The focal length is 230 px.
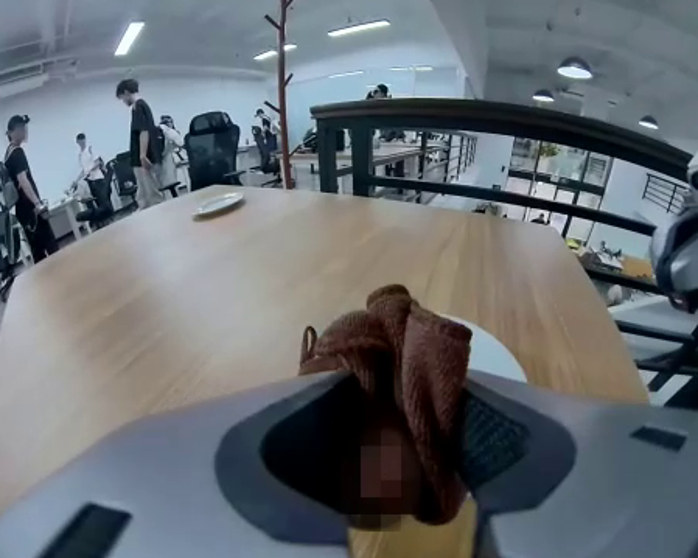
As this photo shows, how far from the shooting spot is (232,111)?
14.687 feet

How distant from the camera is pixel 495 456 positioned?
66mm

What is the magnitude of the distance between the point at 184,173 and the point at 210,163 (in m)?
2.427

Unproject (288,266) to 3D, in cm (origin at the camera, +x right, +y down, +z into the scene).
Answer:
(-8.5, -1.7, 32.9)

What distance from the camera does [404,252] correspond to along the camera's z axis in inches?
13.43

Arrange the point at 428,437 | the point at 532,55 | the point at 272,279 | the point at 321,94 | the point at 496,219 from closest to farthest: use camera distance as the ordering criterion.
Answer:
the point at 428,437
the point at 272,279
the point at 496,219
the point at 532,55
the point at 321,94

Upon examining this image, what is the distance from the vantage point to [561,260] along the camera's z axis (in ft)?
0.937

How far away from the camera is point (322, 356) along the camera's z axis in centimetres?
11.4

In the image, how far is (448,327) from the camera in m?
0.096

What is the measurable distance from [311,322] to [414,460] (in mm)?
166

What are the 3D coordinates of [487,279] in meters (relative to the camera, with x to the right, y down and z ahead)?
(0.178, 0.003, 0.271)

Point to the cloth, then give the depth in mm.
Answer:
(408, 356), 99 mm

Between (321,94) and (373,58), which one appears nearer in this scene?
(373,58)

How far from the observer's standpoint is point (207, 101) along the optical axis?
156.70 inches

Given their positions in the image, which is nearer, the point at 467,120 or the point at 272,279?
the point at 272,279

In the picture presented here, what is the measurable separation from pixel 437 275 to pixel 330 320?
0.148 m

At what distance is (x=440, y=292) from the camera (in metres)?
0.260

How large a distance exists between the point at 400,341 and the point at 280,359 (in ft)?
0.445
